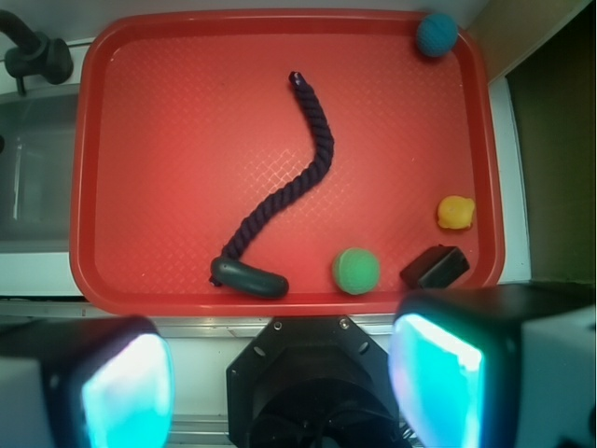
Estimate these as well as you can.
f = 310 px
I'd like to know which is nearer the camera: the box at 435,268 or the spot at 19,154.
the box at 435,268
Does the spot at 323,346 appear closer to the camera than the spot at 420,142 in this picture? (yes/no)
yes
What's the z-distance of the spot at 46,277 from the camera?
29.0cm
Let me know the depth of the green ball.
26.6cm
